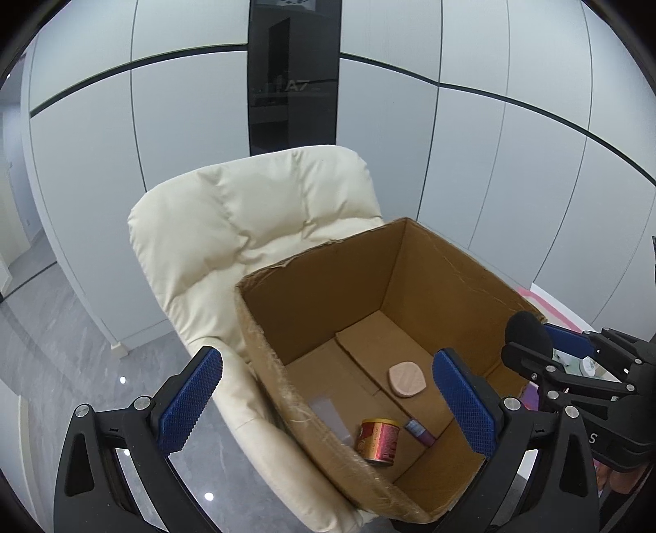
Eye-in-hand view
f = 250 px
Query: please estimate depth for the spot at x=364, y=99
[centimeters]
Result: 87.3 cm
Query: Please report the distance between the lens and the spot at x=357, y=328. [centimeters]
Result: 46.9 cm
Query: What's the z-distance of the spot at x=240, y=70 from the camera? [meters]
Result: 0.556 m
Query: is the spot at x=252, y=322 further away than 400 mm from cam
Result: no
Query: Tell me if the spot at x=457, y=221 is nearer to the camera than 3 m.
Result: yes
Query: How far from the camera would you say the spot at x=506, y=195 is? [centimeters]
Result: 103.0 cm
